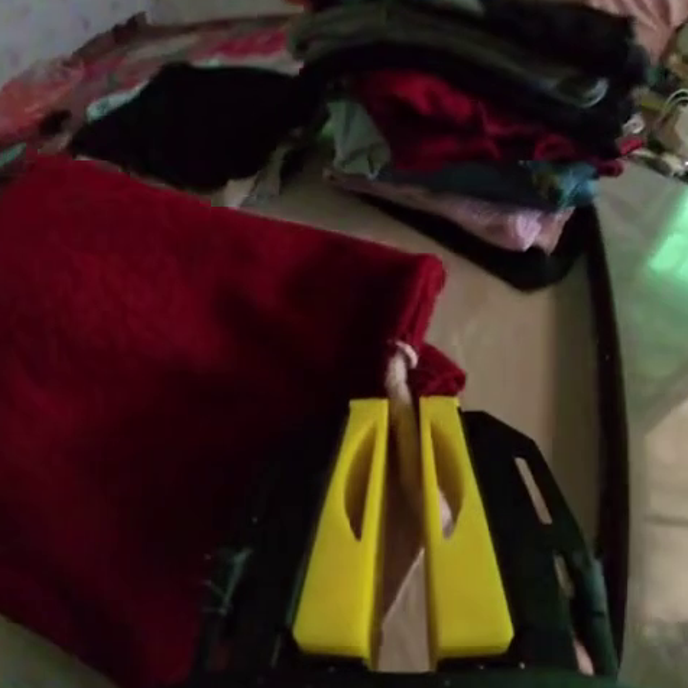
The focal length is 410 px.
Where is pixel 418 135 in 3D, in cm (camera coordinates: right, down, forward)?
(7.1, -21.9, 39.7)

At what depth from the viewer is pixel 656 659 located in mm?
173

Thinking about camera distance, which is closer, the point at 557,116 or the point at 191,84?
the point at 557,116

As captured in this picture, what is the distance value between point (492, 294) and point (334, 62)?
324 mm

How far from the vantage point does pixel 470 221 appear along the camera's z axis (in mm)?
485

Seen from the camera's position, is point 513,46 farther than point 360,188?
No

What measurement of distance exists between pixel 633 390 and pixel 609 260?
18.5 centimetres

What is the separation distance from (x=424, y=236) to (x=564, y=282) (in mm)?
190

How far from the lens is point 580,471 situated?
1.054ft

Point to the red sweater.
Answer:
(135, 379)

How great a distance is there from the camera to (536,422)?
35.5 cm

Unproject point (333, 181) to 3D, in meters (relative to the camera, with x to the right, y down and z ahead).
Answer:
(-0.020, -0.239, 0.586)

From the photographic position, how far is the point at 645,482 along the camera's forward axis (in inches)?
10.16

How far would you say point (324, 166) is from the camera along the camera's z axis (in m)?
0.629

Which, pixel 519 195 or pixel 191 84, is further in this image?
pixel 191 84

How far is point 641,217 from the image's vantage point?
0.481 m

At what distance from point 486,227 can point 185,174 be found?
43.3cm

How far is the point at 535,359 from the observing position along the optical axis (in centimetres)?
40.0
